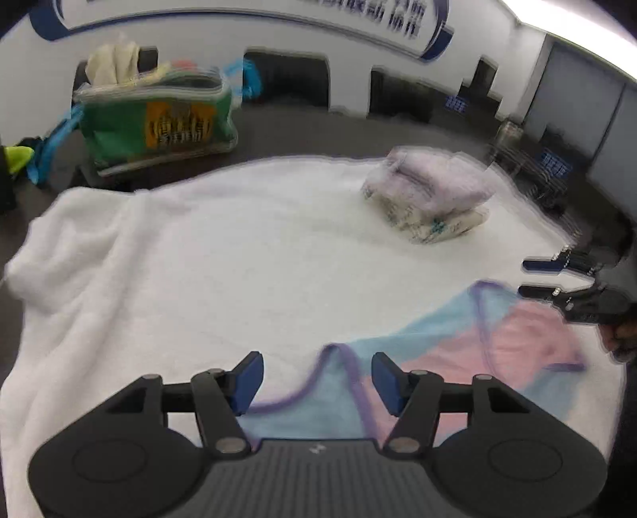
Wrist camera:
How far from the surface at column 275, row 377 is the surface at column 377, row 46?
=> 313 cm
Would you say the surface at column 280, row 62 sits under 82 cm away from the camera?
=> Nope
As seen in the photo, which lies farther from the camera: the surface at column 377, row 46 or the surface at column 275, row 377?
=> The surface at column 377, row 46
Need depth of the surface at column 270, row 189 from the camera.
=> 42 cm
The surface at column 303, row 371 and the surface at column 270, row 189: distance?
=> 29 cm
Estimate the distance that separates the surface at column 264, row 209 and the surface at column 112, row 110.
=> 32 cm
